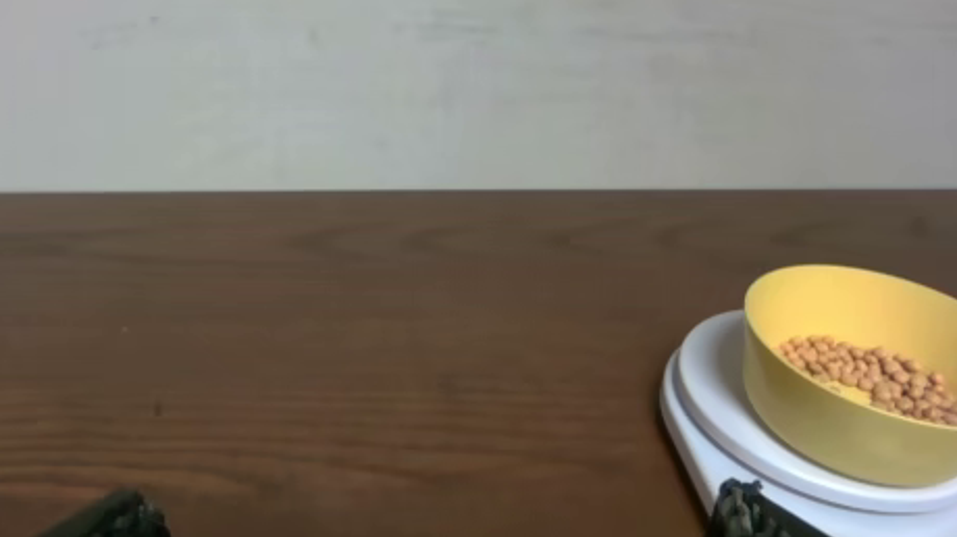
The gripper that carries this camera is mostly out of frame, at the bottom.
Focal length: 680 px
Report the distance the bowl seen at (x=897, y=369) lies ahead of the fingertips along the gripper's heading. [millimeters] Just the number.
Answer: 207
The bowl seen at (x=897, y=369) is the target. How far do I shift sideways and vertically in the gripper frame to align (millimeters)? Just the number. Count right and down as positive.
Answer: (223, 105)
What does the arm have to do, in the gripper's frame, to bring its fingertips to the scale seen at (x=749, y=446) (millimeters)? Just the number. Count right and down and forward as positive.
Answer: (138, 121, 169)
